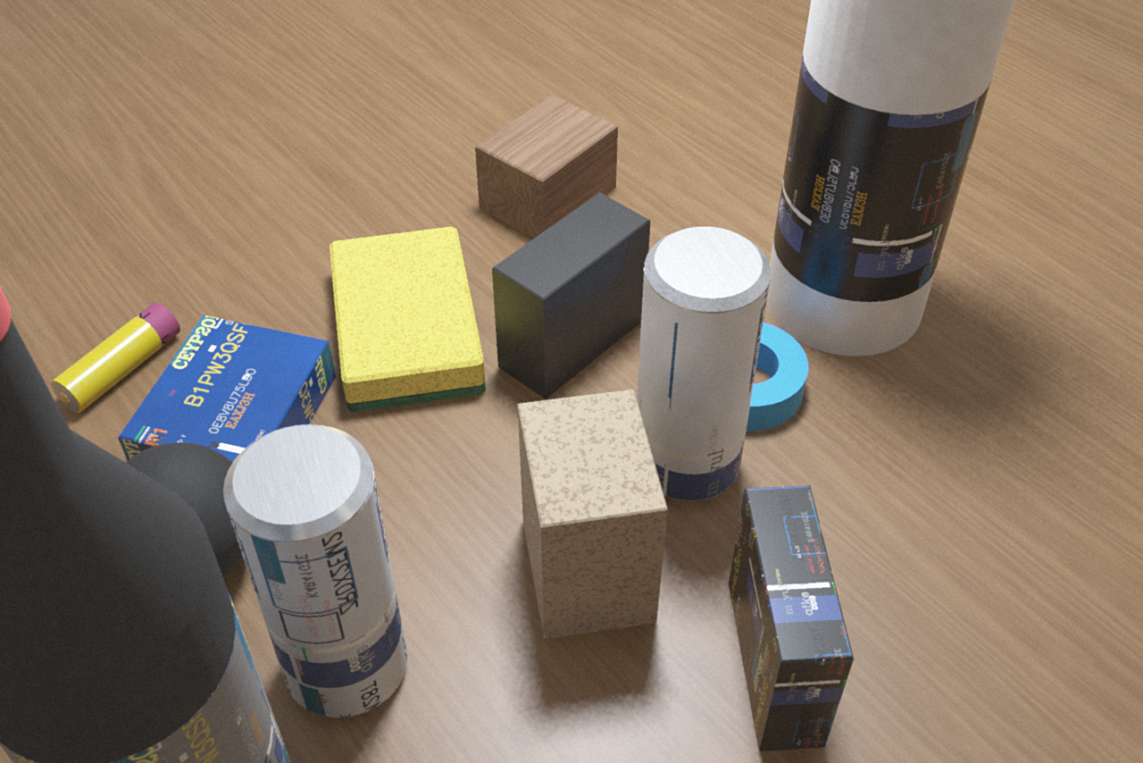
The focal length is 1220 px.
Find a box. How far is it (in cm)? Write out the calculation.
Position in the image: (232, 389)
Edges: (152, 387), (328, 390)
Size in pixels = √((328 - 152)² + (390 - 387)²) = 176 px
Physical size ≈ 8.6 cm
Distance = focal length · physical size / size in pixels = 1220 · 8.6 / 176 = 59.6 cm
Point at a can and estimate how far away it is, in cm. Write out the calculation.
Position in the image: (699, 356)
Edges: (639, 360), (755, 367)
Size in pixels = √((755 - 639)² + (367 - 360)²) = 116 px
Physical size ≈ 5.1 cm
Distance = focal length · physical size / size in pixels = 1220 · 5.1 / 116 = 53.6 cm
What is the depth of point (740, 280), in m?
0.504
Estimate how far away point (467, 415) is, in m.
0.632
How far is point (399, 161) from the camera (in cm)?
78.0
